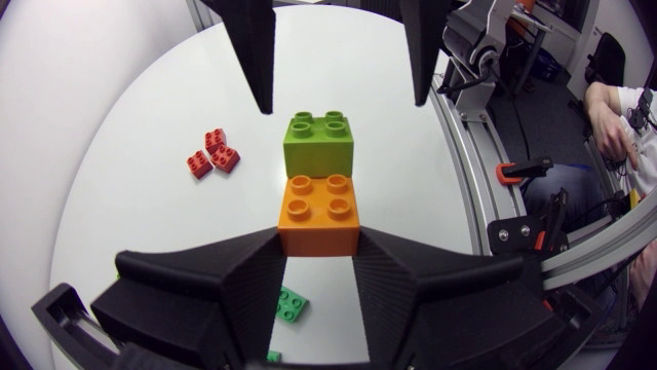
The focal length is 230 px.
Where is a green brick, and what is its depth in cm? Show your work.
Location: (319, 145)
Edges: (283, 144), (353, 144)
Span in the image = 353 − 283 = 70 px
Physical span ≈ 3.1 cm
Depth = focal length × physical span / span in the image = 230 × 3.1 / 70 = 10.2 cm
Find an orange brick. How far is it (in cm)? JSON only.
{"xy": [319, 215], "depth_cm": 9.2}
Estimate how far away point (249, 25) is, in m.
0.091
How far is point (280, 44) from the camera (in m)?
0.523
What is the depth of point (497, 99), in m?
1.328
